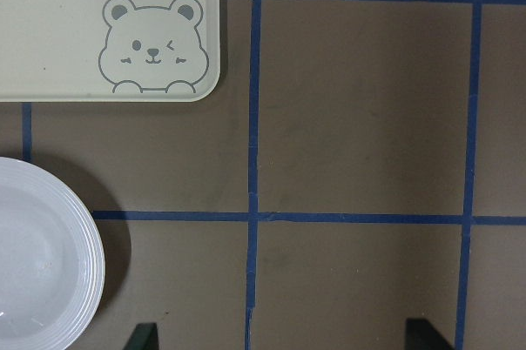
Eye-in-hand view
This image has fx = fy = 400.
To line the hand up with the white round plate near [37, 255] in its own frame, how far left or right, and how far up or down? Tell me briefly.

Go 24.1 cm to the left and 4.4 cm down.

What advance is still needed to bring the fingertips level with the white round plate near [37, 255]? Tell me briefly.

26.9 cm.

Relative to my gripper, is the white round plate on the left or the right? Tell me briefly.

left

